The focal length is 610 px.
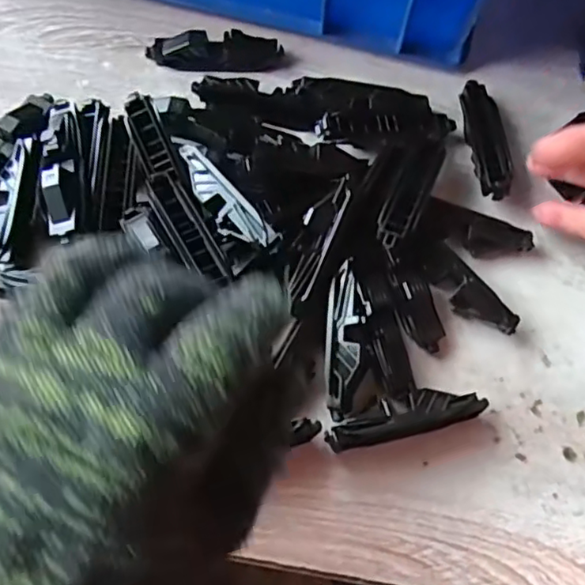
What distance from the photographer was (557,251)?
0.35 meters

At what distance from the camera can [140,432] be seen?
175 mm

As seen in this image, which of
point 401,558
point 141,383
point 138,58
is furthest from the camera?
point 138,58

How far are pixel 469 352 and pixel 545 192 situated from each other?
0.11 metres

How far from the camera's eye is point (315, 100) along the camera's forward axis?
36.0cm

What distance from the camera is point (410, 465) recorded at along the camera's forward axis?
30.8 centimetres

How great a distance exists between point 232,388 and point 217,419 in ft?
0.04

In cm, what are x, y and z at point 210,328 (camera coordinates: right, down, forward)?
(-2.6, 1.2, 19.6)

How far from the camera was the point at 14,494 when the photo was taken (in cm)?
18.0

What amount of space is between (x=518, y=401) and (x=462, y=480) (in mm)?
52

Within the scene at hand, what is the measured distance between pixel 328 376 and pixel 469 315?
8.9 centimetres

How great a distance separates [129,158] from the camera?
13.08 inches

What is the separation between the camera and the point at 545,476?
1.004 ft

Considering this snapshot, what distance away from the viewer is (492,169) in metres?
0.34

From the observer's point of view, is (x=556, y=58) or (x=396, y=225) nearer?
(x=396, y=225)

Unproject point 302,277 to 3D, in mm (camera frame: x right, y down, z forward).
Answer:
(5, -7, 306)

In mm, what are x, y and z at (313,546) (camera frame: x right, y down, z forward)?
(10, 121, 290)

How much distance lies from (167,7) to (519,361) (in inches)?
12.15

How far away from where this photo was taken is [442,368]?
32.2 centimetres

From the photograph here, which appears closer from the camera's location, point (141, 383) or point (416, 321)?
point (141, 383)

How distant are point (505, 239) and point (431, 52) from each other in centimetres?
12.9

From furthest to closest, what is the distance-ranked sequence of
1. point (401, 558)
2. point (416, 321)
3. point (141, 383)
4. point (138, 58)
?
point (138, 58) → point (416, 321) → point (401, 558) → point (141, 383)

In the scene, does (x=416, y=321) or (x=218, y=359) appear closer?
(x=218, y=359)
